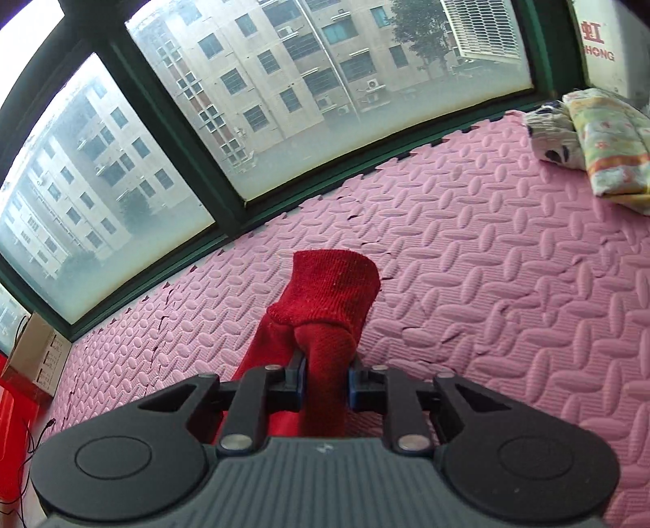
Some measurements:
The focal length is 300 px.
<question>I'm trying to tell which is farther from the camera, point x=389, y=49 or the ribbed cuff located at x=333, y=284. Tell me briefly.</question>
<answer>Farther: point x=389, y=49</answer>
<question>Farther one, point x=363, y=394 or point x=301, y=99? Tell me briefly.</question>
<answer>Point x=301, y=99.</answer>
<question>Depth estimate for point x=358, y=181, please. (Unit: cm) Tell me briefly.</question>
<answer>Roughly 39.1 centimetres.</answer>
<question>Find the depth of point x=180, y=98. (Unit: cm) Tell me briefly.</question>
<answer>I'd estimate 34.2 centimetres.</answer>
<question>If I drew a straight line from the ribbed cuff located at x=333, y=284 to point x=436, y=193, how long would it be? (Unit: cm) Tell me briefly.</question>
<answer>It comes to 22.0 centimetres.</answer>
